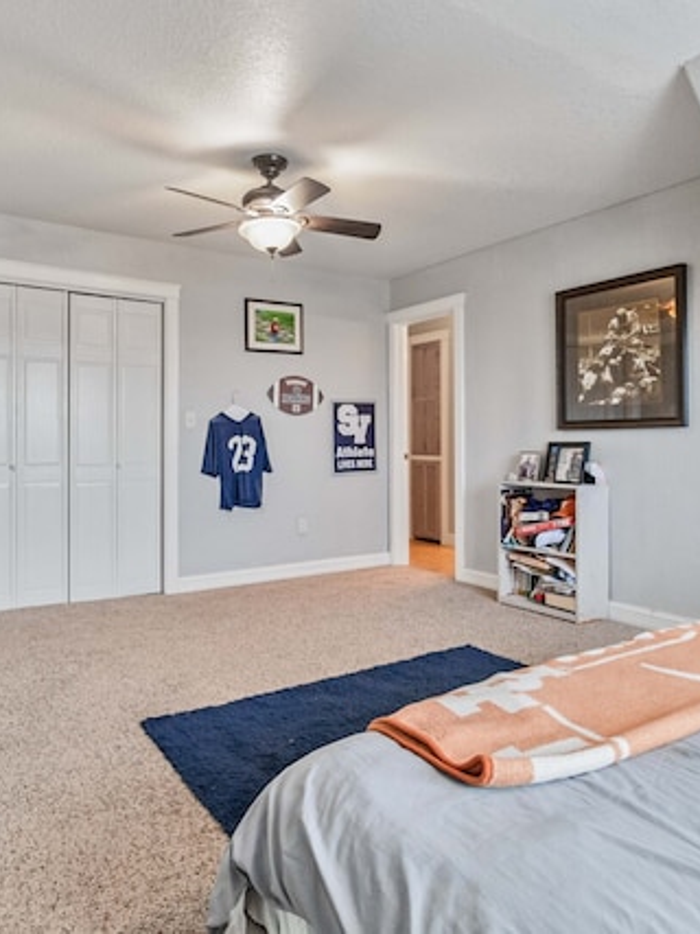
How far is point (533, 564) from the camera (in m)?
4.117
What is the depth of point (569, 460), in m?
4.082
